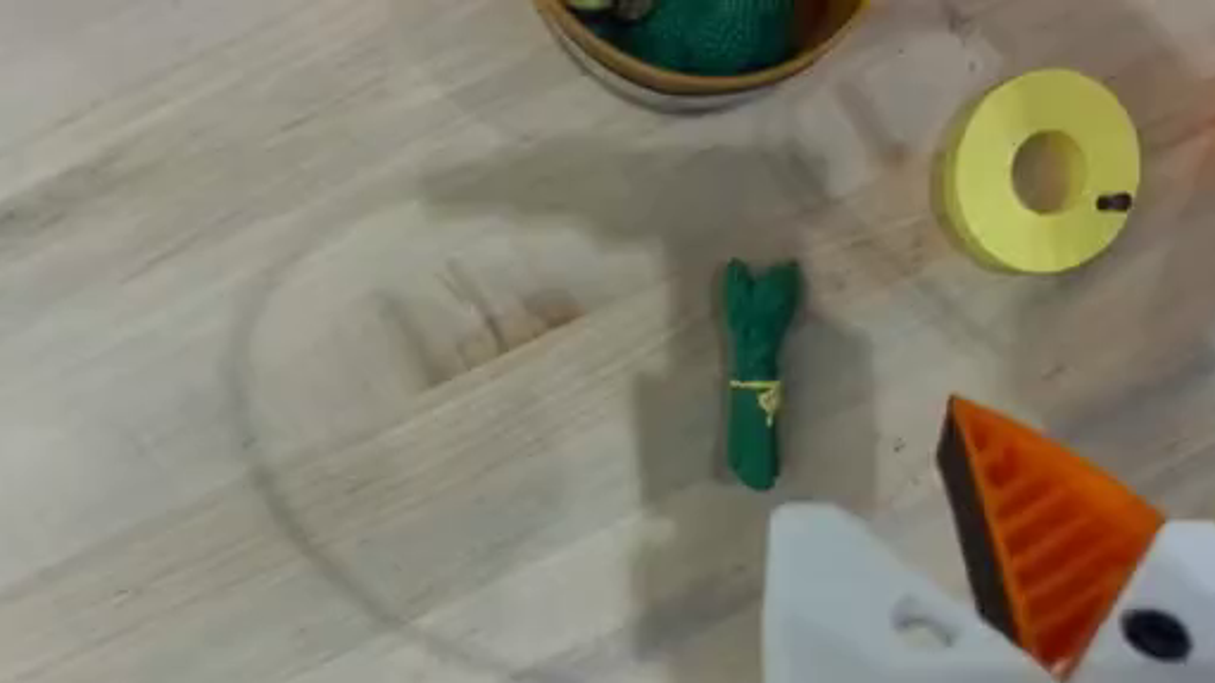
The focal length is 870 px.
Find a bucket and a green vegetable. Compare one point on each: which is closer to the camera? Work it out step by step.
Bucket: at (688, 36), depth ≈ 34.5 cm
Green vegetable: at (757, 377), depth ≈ 38.7 cm
Depths: 34.5 < 38.7
Closer: bucket
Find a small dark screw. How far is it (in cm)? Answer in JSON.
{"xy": [1118, 203], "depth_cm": 40.9}
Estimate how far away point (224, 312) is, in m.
0.37
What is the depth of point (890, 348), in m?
0.41
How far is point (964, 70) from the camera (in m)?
0.41
